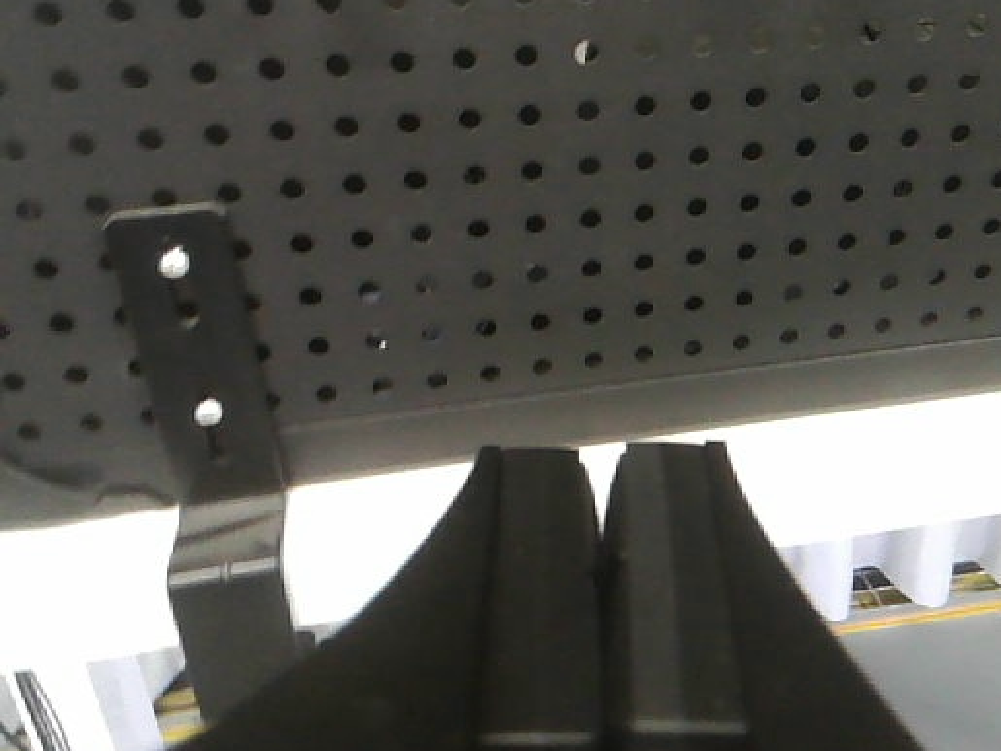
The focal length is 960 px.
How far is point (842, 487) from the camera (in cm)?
31.2
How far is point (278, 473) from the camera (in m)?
0.29
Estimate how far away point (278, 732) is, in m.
0.06
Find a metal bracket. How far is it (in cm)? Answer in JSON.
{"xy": [170, 253], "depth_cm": 25.6}
